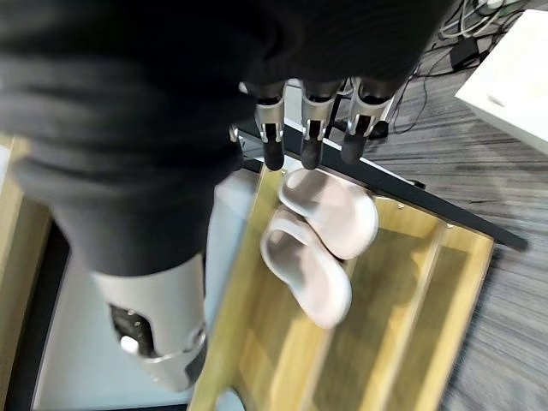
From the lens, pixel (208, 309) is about 20 inches away.
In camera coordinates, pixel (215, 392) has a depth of 21 inches.
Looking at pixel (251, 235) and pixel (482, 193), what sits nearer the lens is pixel (251, 235).
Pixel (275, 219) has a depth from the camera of 17 inches.
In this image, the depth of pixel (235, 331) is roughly 21 inches.
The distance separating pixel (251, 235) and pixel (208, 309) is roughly 7 inches.
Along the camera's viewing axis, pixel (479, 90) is 21 inches out.
